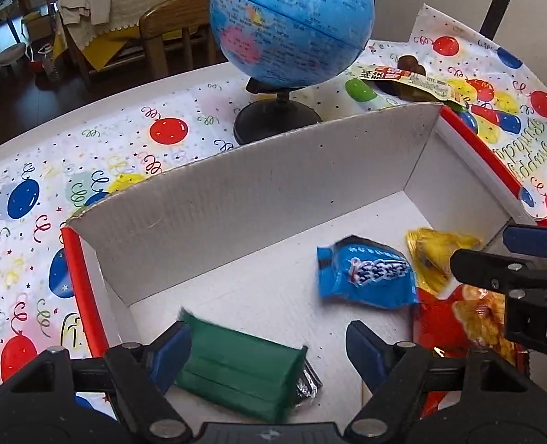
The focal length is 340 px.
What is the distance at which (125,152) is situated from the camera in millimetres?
335

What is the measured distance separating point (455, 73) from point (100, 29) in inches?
65.24

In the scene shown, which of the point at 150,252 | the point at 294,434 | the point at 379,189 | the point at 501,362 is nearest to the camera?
the point at 294,434

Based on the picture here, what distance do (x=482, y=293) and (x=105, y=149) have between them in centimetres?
37.0

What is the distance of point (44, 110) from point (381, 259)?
2.04 m

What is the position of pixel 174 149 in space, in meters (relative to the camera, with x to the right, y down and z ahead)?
(-0.102, -0.076, 0.340)

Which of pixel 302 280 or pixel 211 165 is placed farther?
pixel 302 280

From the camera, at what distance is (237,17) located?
21.6 centimetres

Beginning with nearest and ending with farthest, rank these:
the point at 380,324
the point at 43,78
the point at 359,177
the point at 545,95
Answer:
the point at 380,324
the point at 359,177
the point at 545,95
the point at 43,78

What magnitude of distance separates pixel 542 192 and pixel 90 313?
0.49 metres

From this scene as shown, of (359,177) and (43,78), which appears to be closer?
(359,177)

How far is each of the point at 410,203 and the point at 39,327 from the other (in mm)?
353

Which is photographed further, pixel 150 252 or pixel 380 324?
pixel 380 324

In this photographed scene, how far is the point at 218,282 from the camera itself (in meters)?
0.26

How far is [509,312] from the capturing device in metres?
0.11

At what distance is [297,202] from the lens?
253 millimetres

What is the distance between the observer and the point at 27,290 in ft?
0.78

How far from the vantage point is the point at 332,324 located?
0.799 feet

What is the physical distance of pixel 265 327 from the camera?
9.43 inches

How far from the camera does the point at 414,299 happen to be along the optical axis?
0.21m

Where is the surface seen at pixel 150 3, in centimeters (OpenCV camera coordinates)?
(-60.6, -110.9, 139.6)

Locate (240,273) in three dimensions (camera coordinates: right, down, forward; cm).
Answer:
(-2.5, 3.9, 26.3)

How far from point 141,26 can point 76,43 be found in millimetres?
1185
